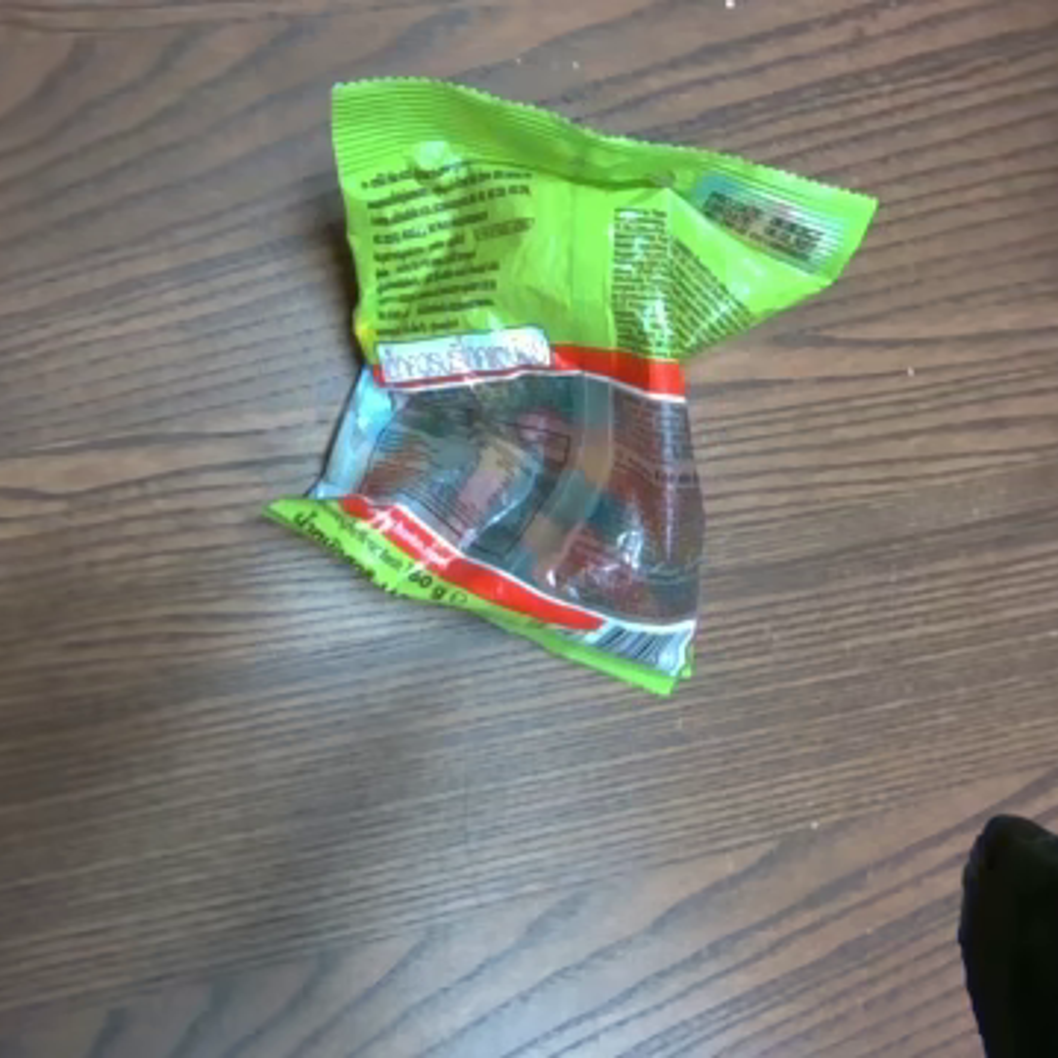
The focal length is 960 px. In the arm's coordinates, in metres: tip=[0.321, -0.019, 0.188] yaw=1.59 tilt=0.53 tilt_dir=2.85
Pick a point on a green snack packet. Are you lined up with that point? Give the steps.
Green snack packet: at (571, 251)
Spot straight below the gripper: (329, 676)
Error right in the picture ≈ 0.058 m
Error up in the picture ≈ 0.114 m
Picture right, in the arm's axes = (cos(yaw), sin(yaw)) = (cos(1.59), sin(1.59)) = (-0.019, 1.000)
Picture up, in the arm's axes = (-sin(yaw), cos(yaw)) = (-1.000, -0.019)
Move = error right · picture right + error up · picture up = 0.058 · (-0.019, 1.000) + 0.114 · (-1.000, -0.019) = (-0.115, 0.056) m
Target = tip + move = (0.321, -0.019) + (-0.115, 0.056) = (0.206, 0.037) m
Distance to move = √((-0.115)² + 0.056²) = 0.128 m
Lined up (within 0.02 m)? 0.128 ≥ 0.02, so no
